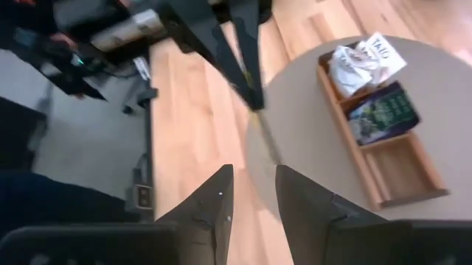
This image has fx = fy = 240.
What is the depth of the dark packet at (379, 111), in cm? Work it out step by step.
True span ≈ 6.6 cm
Edge pixels: (371, 95), (392, 137)
Span in pixels = √((392 - 371)² + (137 - 95)²) = 47 px
Distance = focal length · true span / span in pixels = 240 · 6.6 / 47 = 33.7 cm
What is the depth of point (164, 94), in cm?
57.7
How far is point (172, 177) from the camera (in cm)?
48.1
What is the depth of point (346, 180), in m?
0.365
